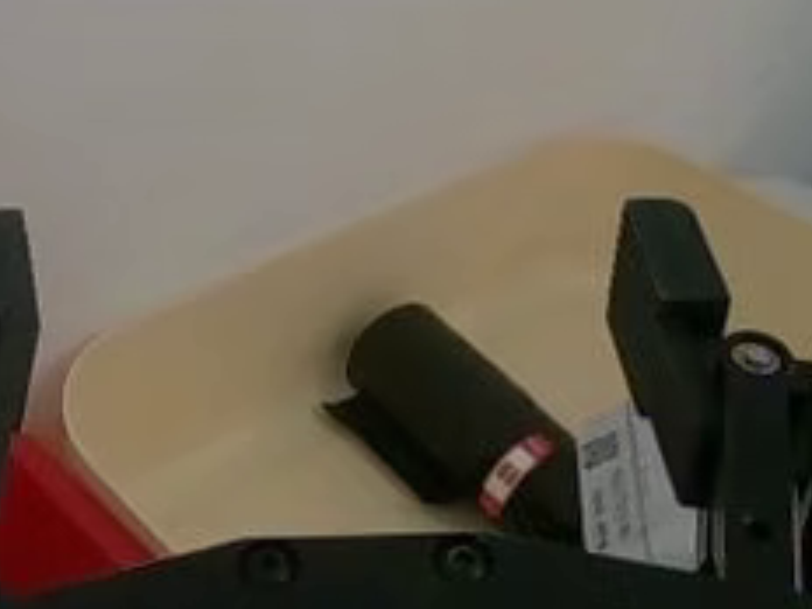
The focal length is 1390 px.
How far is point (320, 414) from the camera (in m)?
0.568
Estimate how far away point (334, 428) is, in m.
0.565
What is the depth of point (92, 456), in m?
0.436
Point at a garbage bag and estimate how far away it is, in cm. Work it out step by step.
Pixel: (442, 397)
Edges: (417, 495), (513, 384)
Size in pixels = √((513 - 417)² + (495 - 384)²) = 147 px
Real size ≈ 5.9 cm
Depth = focal length · real size / size in pixels = 1390 · 5.9 / 147 = 55.8 cm
